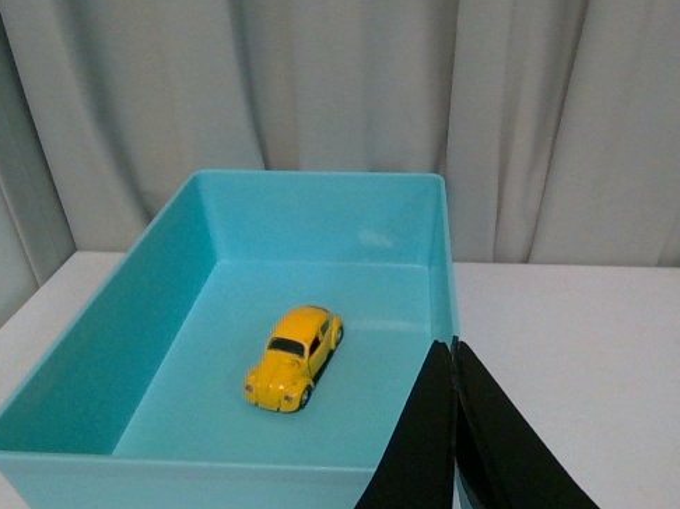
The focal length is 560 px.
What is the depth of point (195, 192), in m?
0.526
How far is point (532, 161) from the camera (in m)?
0.523
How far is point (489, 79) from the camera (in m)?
0.457
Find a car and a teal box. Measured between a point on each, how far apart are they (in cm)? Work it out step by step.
Car: at (300, 346), depth ≈ 41.4 cm
Teal box: at (132, 442), depth ≈ 38.5 cm
Difference in the image plane ≈ 12.8 cm
Depth difference = 41.4 - 38.5 = 2.9 cm
Straight-line distance = sqrt(difference in the image plane^2 + depth difference^2) = sqrt(12.8^2 + 2.9^2) = 13.1 cm
